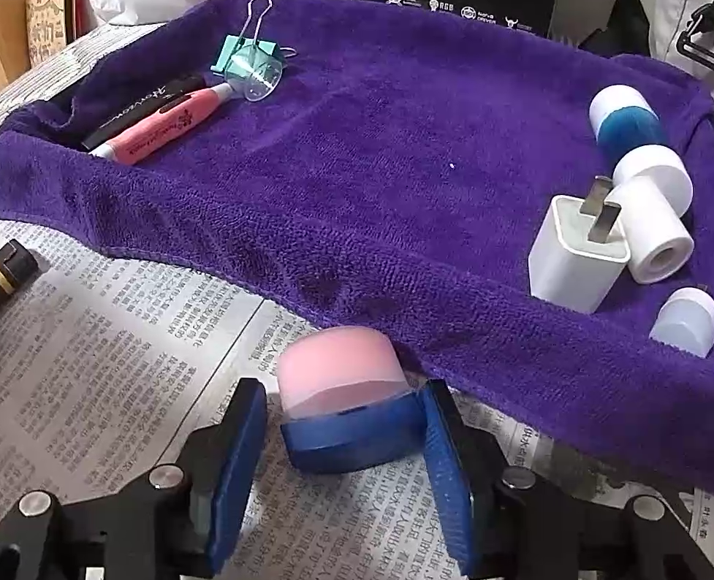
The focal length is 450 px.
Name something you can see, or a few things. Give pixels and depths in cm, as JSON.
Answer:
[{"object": "pink-topped blue jar", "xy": [340, 403], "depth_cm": 11.0}, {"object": "small cap", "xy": [684, 323], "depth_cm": 11.8}, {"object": "white charger", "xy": [578, 250], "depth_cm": 12.3}, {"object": "lighter", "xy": [1, 272], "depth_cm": 14.4}, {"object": "blue-white bottle", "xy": [625, 126], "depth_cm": 16.8}]

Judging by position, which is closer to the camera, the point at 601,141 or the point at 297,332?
the point at 297,332

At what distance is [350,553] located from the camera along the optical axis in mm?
101

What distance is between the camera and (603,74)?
8.38 inches

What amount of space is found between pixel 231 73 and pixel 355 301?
192mm

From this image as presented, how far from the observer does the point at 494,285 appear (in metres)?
0.107

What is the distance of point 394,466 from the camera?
0.382 ft

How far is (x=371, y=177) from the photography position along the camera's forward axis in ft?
0.601

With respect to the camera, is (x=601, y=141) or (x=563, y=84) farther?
(x=563, y=84)

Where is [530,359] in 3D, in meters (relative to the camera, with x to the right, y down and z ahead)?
(0.044, 0.018, 0.108)

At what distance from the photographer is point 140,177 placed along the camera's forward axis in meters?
0.134

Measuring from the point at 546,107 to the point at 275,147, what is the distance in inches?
6.10

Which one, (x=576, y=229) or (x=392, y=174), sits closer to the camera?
(x=576, y=229)

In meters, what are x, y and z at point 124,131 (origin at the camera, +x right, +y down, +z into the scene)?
(-0.110, -0.075, 0.183)

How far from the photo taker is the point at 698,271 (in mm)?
149

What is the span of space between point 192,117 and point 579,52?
0.730ft

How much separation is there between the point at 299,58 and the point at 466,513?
0.890 feet

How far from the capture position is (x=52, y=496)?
0.064m
